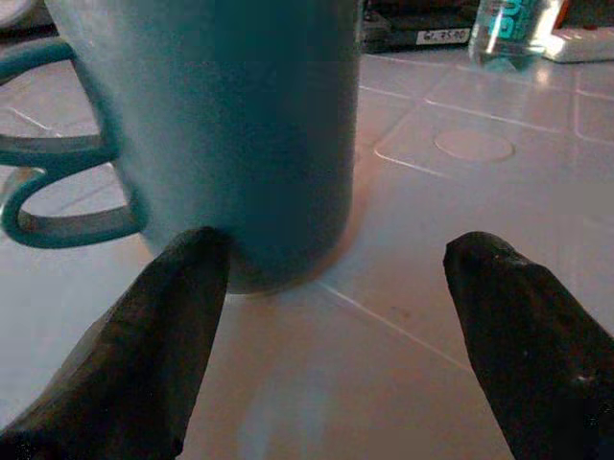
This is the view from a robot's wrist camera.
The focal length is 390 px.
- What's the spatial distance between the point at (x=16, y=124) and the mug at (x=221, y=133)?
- 27.6 cm
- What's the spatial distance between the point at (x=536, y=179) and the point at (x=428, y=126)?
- 8.0 cm
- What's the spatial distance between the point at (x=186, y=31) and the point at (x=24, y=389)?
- 10.3 cm
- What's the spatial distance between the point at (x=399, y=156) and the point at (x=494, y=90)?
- 14.0 cm
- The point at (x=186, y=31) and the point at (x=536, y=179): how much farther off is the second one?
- 11.6 cm
